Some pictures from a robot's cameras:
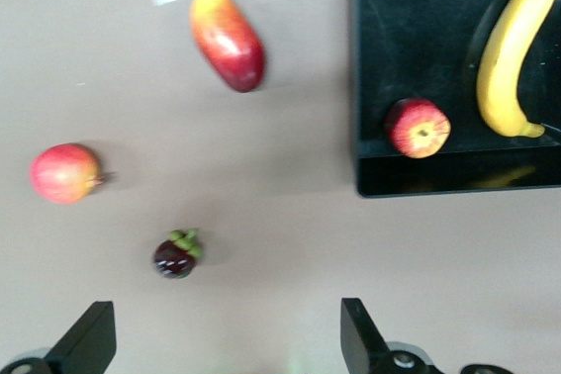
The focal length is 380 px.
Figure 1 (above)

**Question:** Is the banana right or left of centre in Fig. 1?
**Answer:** right

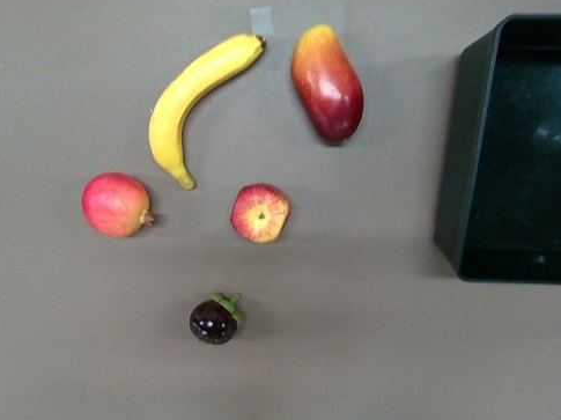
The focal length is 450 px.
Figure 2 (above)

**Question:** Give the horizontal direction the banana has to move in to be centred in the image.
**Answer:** right

